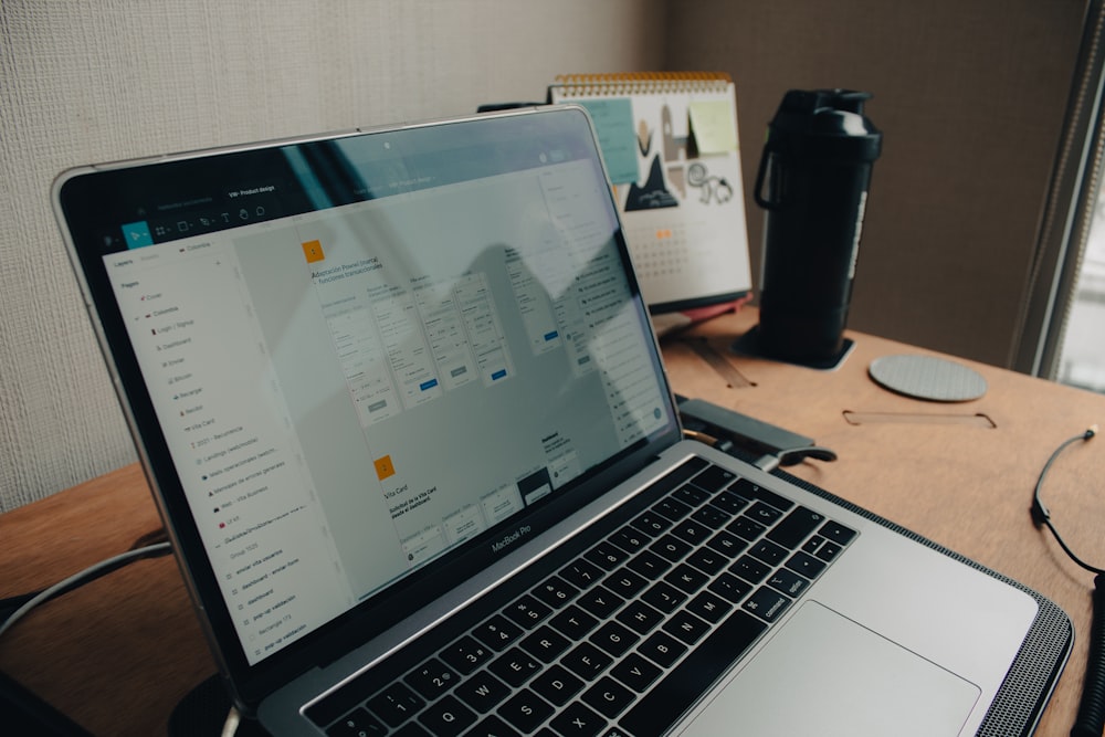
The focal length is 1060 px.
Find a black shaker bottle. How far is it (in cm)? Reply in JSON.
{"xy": [812, 220], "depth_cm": 83.5}
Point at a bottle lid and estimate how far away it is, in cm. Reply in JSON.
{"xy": [825, 125], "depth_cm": 80.9}
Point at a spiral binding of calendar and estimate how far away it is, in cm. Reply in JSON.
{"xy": [640, 83], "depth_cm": 88.8}
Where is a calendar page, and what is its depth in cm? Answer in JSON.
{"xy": [673, 179], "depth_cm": 91.5}
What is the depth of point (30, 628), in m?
0.593
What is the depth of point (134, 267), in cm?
49.7
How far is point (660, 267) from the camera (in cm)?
91.2
